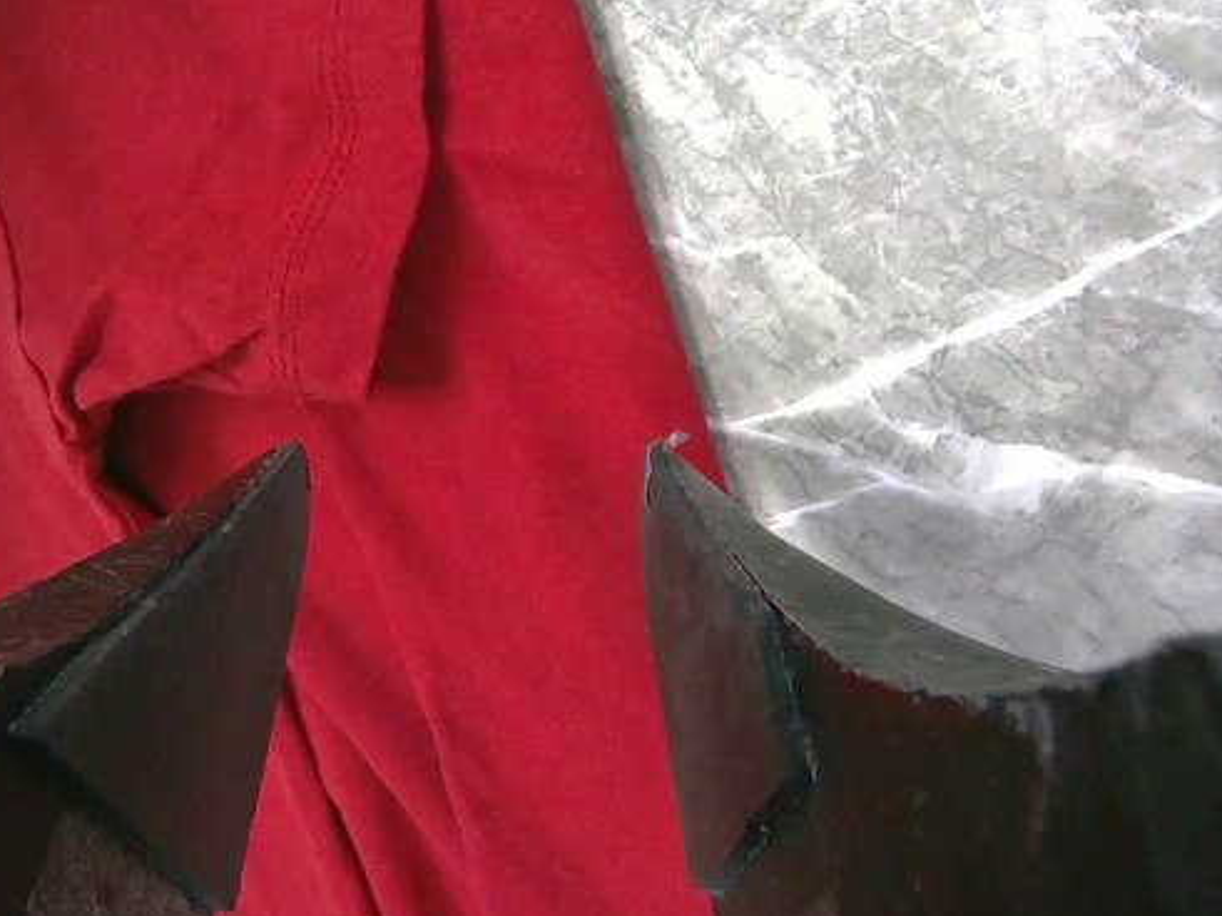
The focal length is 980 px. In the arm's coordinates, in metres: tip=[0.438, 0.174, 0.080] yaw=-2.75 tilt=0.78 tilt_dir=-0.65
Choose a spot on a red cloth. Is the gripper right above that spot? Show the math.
Red cloth: pixel (167, 48)
Spot straight below the gripper: (609, 384)
Offset right in the image ~ -0.112 m
Offset up in the image ~ 0.070 m
Image right, in the arm's axes = (cos(yaw), sin(yaw)) = (cos(-2.75), sin(-2.75)) = (-0.924, -0.382)
Image up, in the arm's axes = (-sin(yaw), cos(yaw)) = (0.382, -0.924)
Move = offset right * image right + offset up * image up = -0.112 * (-0.924, -0.382) + 0.070 * (0.382, -0.924) = (0.130, -0.022) m
Target = tip + move = (0.438, 0.174) + (0.130, -0.022) = (0.568, 0.152) m
Length of the move = sqrt(0.130**2 + (-0.022)**2) = 0.132 m
Lined up (within 0.02 m)? 0.132 >= 0.02, so no
